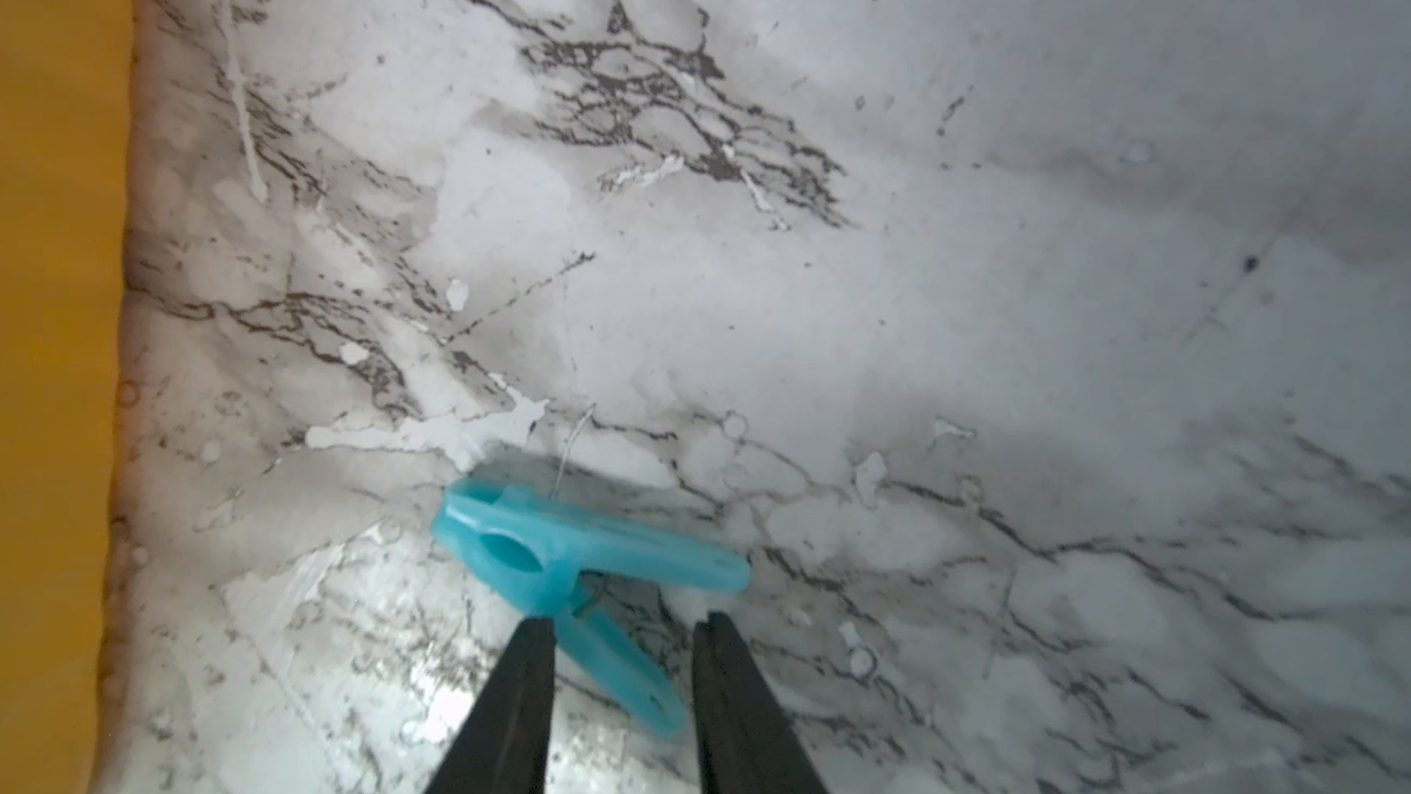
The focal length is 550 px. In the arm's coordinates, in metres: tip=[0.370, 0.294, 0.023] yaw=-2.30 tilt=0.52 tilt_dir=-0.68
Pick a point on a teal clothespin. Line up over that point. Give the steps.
Teal clothespin: pixel (540, 543)
Spot straight below the gripper: (630, 628)
Error right in the image ≈ -0.015 m
Error up in the image ≈ 0.017 m
Image right, in the arm's axes = (cos(yaw), sin(yaw)) = (cos(-2.30), sin(-2.30)) = (-0.666, -0.746)
Image up, in the arm's axes = (-sin(yaw), cos(yaw)) = (0.746, -0.666)
Move = error right · image right + error up · image up = -0.015 · (-0.666, -0.746) + 0.017 · (0.746, -0.666) = (0.023, 0.000) m
New position = tip + move = (0.370, 0.294) + (0.023, 0.000) = (0.393, 0.294) m
Length of the move = √(0.023² + 0.000²) = 0.023 m
Lined up already (within 0.02 m)? 0.023 ≥ 0.02, so no
